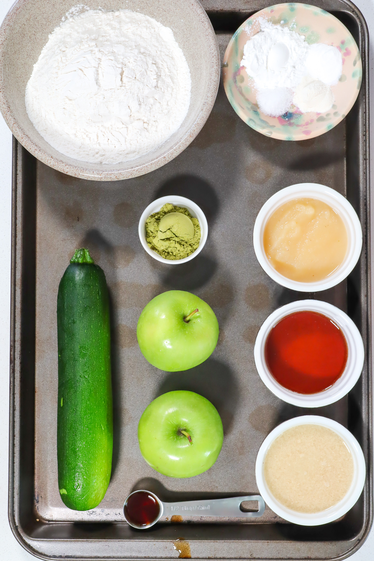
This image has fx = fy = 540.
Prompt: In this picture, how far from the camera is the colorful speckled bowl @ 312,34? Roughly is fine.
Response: 49 centimetres.

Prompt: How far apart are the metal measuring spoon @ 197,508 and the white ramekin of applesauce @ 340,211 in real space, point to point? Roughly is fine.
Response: 30 centimetres.

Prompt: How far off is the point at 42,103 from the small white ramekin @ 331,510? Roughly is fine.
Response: 43 centimetres.

